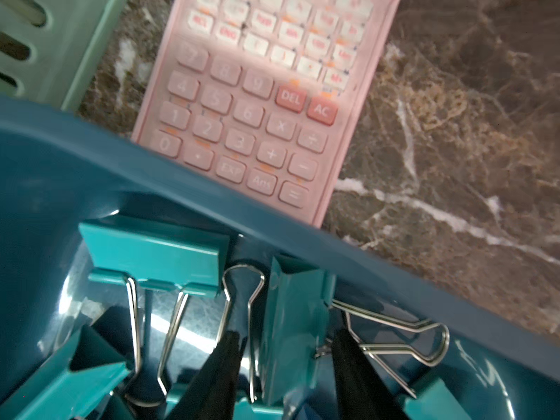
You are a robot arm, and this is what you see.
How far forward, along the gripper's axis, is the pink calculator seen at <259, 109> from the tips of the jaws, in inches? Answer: 1.3 inches
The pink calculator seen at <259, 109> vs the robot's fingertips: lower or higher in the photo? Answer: Higher
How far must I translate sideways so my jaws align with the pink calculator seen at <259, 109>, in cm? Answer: Left 1.0 centimeters
